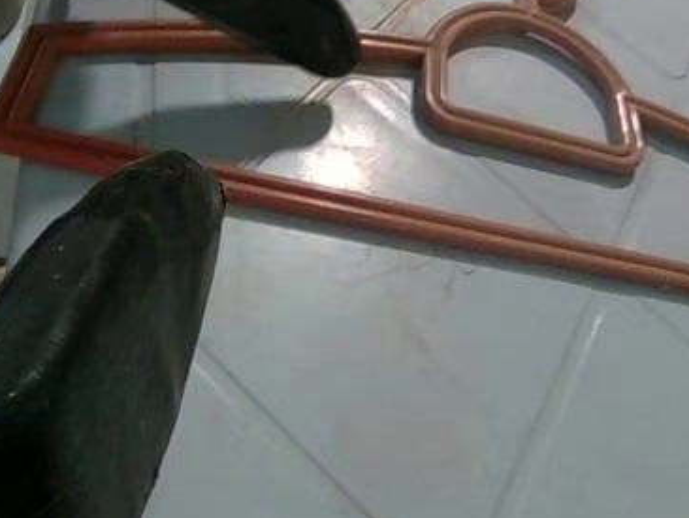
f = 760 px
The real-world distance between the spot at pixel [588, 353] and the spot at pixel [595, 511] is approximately 42mm.
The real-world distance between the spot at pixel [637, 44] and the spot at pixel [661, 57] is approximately 11mm.
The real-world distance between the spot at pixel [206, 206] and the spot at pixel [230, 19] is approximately 115mm.
